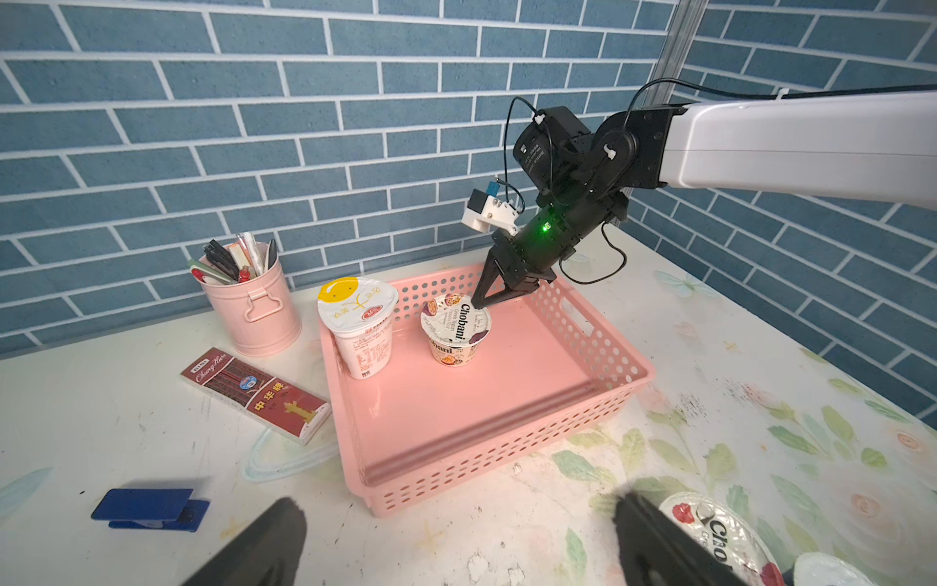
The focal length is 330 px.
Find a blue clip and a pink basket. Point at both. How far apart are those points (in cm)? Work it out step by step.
Blue clip: at (161, 509), depth ~ 29.0 cm
Pink basket: at (431, 424), depth ~ 38.9 cm
Difference across the image ~ 23.6 cm
Depth difference = 38.9 - 29.0 = 9.9 cm
Straight-line distance = sqrt(difference across the image**2 + depth difference**2) = sqrt(23.6**2 + 9.9**2) = 25.6 cm
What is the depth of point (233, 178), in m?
0.453
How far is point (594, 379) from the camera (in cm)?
43.6
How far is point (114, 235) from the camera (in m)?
0.433
